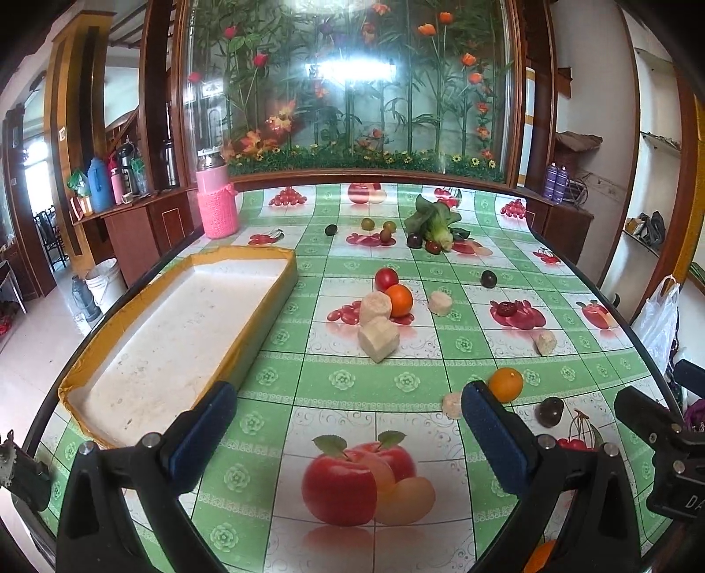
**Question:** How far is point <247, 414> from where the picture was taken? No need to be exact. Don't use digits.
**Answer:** Twenty centimetres

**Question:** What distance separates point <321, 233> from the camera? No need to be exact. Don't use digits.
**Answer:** Fifty centimetres

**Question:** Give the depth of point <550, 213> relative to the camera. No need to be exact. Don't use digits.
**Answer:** One hundred nine centimetres

